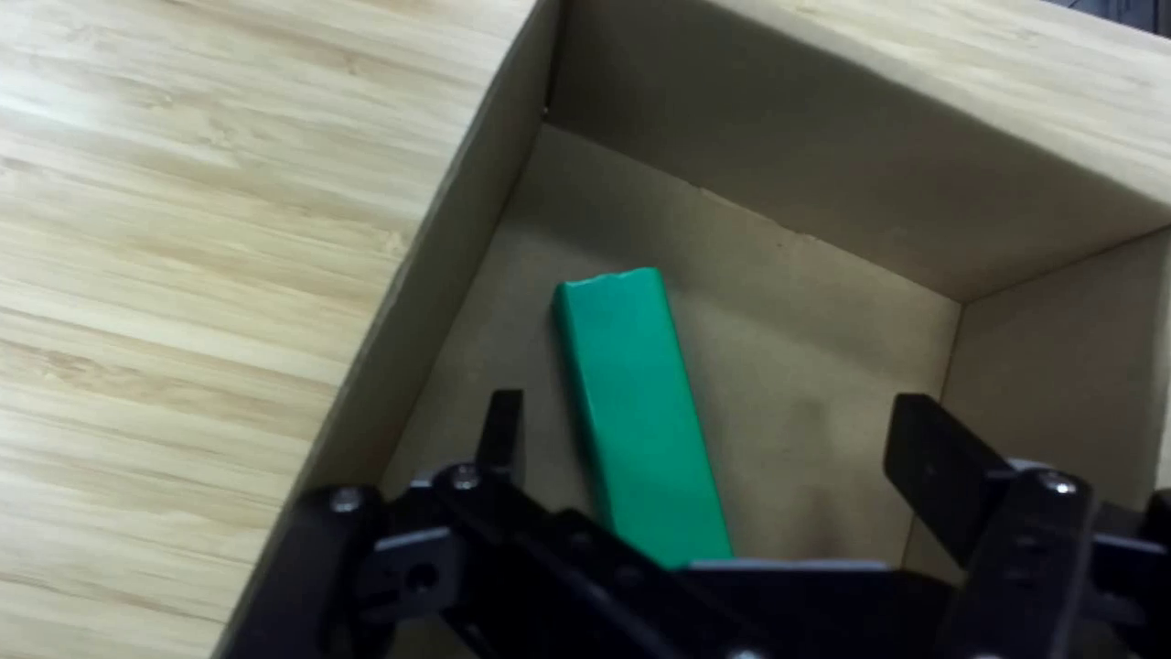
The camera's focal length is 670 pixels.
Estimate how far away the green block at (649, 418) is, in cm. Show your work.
Physical size ≈ 2.9 cm
Opposite edges: (584, 435), (694, 408)
Size in the image = √((694 − 584)² + (435 − 408)²) = 113 px
Depth = focal length × physical size / size in the image = 670 × 2.9 / 113 = 17.2 cm
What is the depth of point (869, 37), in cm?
22.5
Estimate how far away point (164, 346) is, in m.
0.169
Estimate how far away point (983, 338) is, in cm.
19.5
